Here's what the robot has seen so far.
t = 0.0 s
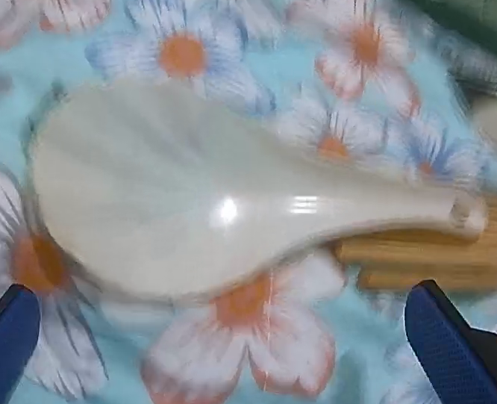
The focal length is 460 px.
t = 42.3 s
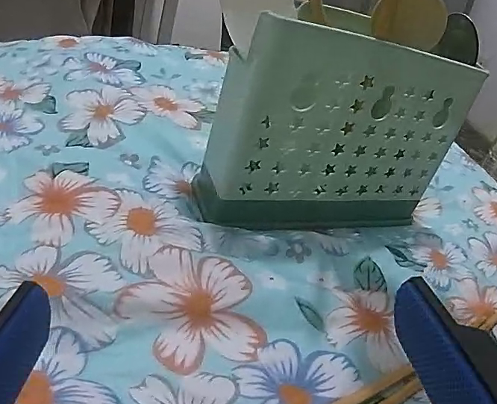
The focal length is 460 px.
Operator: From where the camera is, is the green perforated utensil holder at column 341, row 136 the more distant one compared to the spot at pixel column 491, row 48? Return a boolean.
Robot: False
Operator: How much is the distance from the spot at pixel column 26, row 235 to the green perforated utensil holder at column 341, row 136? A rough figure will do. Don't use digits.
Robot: Twenty centimetres.
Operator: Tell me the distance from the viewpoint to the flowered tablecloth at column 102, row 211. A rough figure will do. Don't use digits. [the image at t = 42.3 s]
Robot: Twenty-six centimetres.
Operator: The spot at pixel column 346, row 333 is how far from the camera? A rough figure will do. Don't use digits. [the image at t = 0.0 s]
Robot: Fourteen centimetres.
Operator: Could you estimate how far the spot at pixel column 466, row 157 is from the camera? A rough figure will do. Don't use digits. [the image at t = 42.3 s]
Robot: Forty-nine centimetres.
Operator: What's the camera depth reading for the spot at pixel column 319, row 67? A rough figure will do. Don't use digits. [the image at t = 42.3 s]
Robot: Twenty-five centimetres.
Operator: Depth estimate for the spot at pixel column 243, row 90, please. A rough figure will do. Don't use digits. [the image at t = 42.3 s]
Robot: Twenty-six centimetres.
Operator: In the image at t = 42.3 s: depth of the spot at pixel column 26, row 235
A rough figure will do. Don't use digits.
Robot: Twenty-four centimetres.
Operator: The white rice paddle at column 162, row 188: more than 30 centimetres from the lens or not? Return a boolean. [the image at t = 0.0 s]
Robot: False
